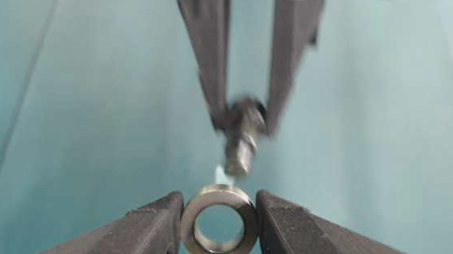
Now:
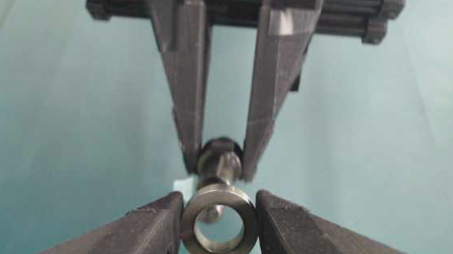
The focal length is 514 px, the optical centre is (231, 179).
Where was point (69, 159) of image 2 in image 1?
[108, 157]
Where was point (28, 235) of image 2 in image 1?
[76, 231]
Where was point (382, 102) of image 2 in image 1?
[411, 80]
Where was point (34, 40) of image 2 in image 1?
[68, 44]
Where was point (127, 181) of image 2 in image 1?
[164, 174]
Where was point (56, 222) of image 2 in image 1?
[101, 217]
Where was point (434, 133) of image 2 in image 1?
out of view
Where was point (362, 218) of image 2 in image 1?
[394, 198]
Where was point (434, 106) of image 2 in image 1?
out of view
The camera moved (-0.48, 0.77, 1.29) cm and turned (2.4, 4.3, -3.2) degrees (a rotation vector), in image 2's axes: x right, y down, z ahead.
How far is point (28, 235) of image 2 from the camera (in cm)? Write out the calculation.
Match in image 1: (76, 231)
Lens distortion: small
Corrected for the turn = (76, 231) rotated by (-2.4, -4.3, 3.2) degrees = (29, 244)
Parallax in y = 244 - 235 = 9 px, too small to triangulate
Depth by eye ≈ 31.1 cm
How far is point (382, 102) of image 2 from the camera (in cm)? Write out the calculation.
Match in image 1: (411, 80)
Lens distortion: small
Corrected for the turn = (411, 80) rotated by (-2.4, -4.3, 3.2) degrees = (372, 113)
Parallax in y = 113 - 102 = 11 px
Pixels from centre = 113 - 179 = -66 px
Depth = (focal length * move down - pixels from centre * move ahead) / parallax = (514 * 0.77 - (-66) * 1.29) / 11 = (395.78 - (-85.14)) / 11 = 480.92 / 11 = 43.7 cm
